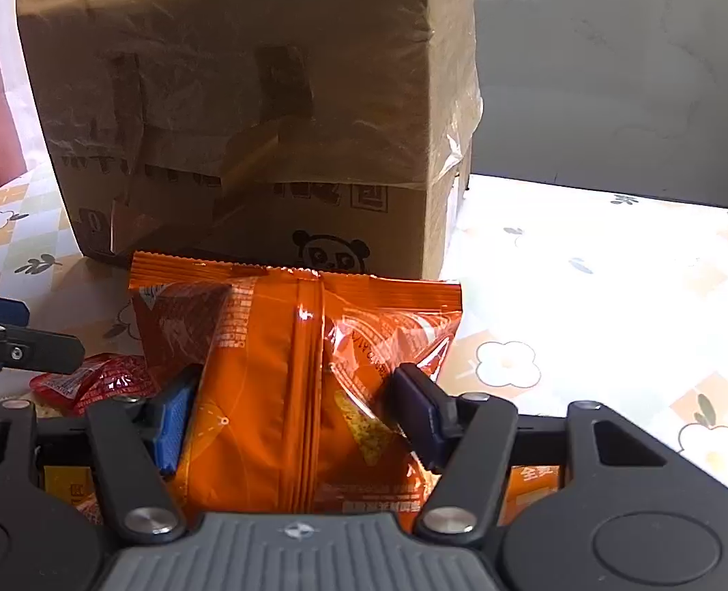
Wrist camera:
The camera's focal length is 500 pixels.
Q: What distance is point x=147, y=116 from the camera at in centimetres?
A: 26.9 centimetres
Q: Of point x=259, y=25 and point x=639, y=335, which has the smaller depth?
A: Point x=259, y=25
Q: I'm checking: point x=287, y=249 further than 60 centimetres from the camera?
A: No
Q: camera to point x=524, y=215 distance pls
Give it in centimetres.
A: 43.1 centimetres
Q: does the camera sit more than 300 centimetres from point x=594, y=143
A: No
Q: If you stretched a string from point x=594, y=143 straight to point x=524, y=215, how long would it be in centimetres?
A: 123.7 centimetres
